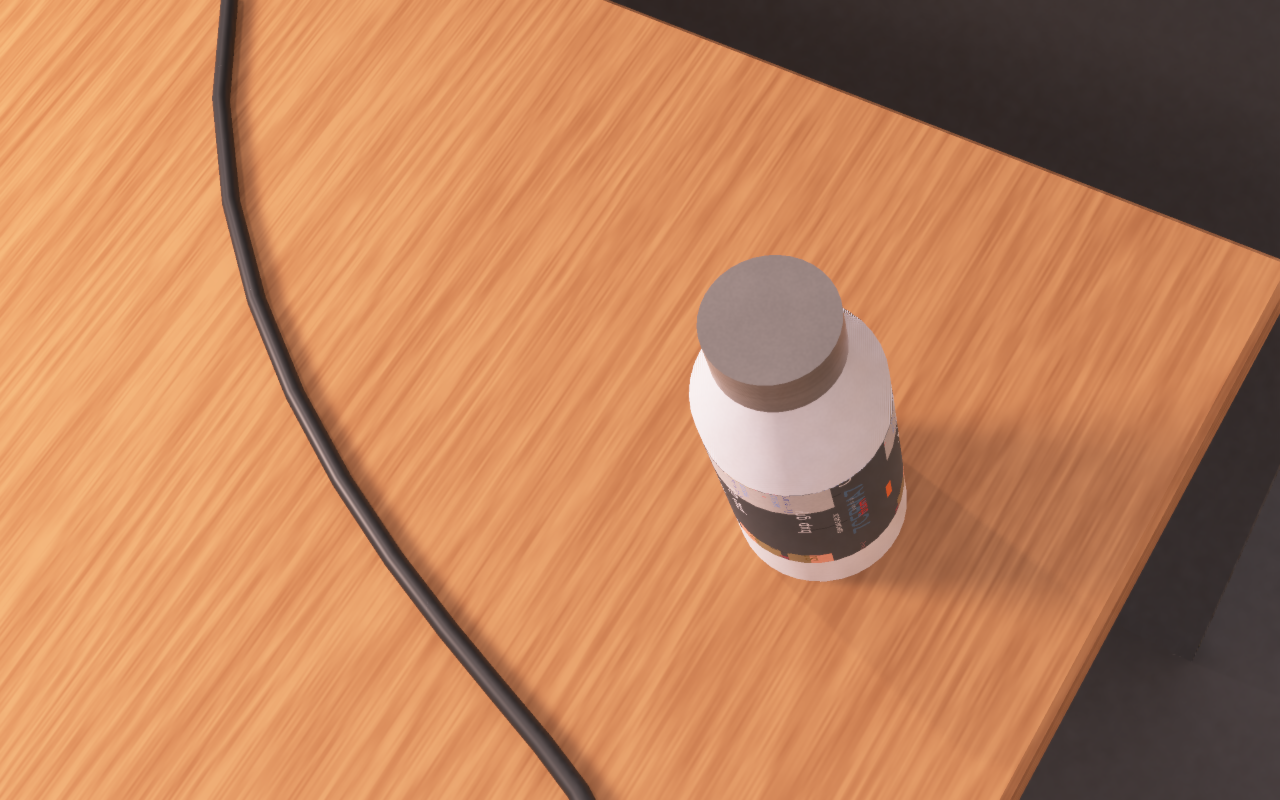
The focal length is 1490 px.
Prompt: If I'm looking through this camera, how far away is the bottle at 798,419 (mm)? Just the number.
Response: 310

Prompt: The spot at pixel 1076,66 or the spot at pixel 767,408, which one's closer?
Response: spot at pixel 767,408

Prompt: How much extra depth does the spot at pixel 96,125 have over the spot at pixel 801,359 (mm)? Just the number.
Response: 208

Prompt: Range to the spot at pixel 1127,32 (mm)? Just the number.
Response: 545

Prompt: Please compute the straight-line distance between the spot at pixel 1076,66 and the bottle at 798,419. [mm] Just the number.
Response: 329

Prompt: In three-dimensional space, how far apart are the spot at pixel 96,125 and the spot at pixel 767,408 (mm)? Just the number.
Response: 305

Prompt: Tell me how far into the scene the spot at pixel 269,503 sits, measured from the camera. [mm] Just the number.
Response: 429

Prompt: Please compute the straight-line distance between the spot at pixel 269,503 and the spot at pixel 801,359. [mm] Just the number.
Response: 195

